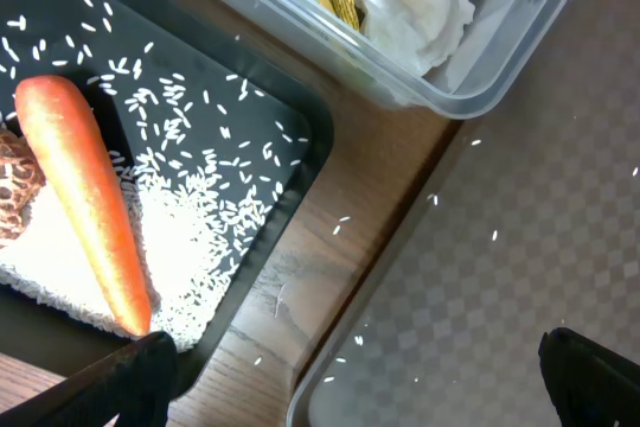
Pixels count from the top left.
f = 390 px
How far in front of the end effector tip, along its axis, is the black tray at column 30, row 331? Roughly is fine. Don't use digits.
nine centimetres
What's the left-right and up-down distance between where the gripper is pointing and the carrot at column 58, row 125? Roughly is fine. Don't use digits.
left fifteen centimetres, up three centimetres
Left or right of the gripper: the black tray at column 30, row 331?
left
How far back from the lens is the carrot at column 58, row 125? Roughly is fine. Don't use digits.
eighteen centimetres
